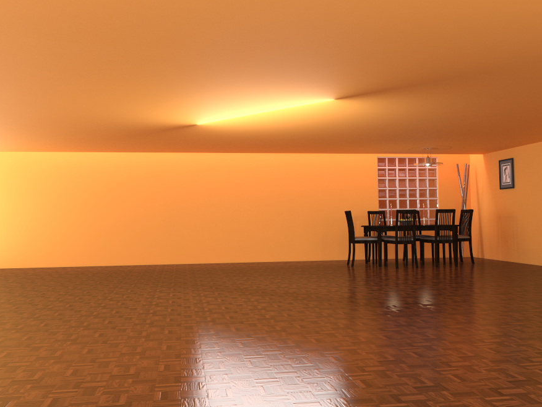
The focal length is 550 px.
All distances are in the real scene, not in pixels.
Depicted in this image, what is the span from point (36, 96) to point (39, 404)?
300 cm

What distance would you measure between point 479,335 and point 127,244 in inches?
249

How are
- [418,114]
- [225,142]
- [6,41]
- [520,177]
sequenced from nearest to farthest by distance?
[6,41], [418,114], [225,142], [520,177]

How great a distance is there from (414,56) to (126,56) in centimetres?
181

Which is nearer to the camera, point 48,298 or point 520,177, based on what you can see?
point 48,298

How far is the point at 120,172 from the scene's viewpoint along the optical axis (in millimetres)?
8561

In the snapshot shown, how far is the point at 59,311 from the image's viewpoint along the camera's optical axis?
4.25 metres

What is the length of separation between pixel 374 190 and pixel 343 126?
3.29 metres

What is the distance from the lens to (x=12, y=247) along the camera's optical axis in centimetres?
827

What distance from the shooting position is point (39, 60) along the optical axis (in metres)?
3.43

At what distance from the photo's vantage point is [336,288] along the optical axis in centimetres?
543

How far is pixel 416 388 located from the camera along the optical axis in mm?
2273

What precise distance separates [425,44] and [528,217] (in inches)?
220

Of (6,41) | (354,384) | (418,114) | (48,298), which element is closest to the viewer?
(354,384)

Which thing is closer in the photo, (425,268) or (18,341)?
(18,341)

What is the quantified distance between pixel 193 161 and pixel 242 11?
243 inches

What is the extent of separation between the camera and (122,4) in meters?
2.55

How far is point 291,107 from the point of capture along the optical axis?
197 inches

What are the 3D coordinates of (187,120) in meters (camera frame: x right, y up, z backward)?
(-0.86, 0.85, -5.60)

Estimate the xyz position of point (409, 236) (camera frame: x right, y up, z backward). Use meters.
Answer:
(2.13, -0.50, -8.44)

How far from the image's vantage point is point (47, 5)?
8.38 ft

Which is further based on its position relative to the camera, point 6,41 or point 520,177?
point 520,177

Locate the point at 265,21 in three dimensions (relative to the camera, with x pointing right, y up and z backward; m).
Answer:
(-0.03, 0.94, -2.82)
